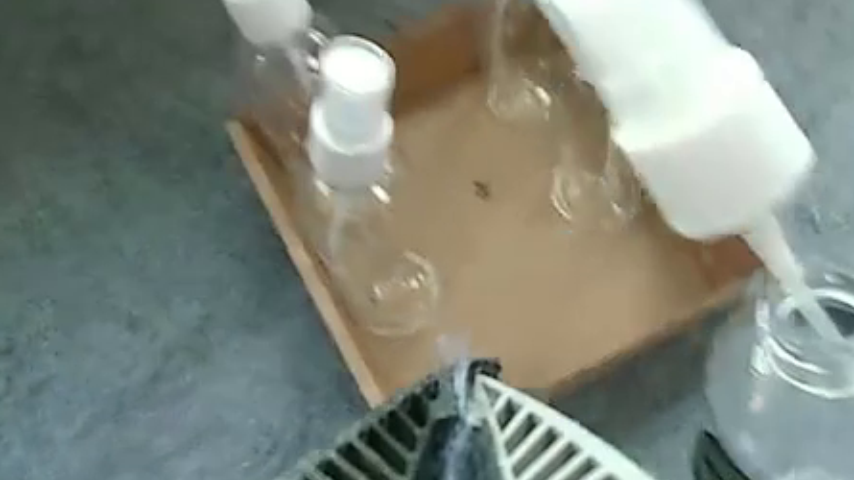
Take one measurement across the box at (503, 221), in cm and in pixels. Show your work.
True size ≈ 15.9 cm
Endpoints: (405, 31), (585, 379)
Size in pixels = √((585 - 405)² + (379 - 31)²) = 392 px
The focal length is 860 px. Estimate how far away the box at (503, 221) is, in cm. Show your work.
Distance from the camera = focal length · true size / size in pixels = 860 · 15.9 / 392 = 34.9 cm
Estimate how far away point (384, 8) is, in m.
0.41
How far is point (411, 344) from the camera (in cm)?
34.5
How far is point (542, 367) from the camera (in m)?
0.34
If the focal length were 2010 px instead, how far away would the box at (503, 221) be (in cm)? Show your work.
Distance from the camera = focal length · true size / size in pixels = 2010 · 15.9 / 392 = 81.5 cm
